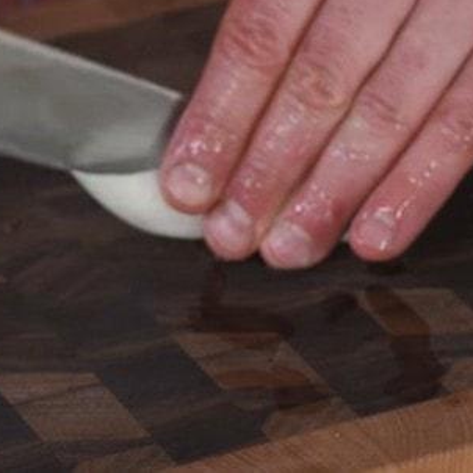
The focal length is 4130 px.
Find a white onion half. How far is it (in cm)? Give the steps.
Position in the image: (140, 204)
Endpoints: (74, 171), (202, 234)
Size in pixels = √((202 - 74)² + (234 - 171)²) = 143 px
True size ≈ 4.2 cm
Distance = focal length × true size / size in pixels = 4130 × 4.2 / 143 = 121.3 cm
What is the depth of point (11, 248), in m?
1.205
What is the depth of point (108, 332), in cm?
117.3
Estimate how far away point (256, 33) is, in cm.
119.9
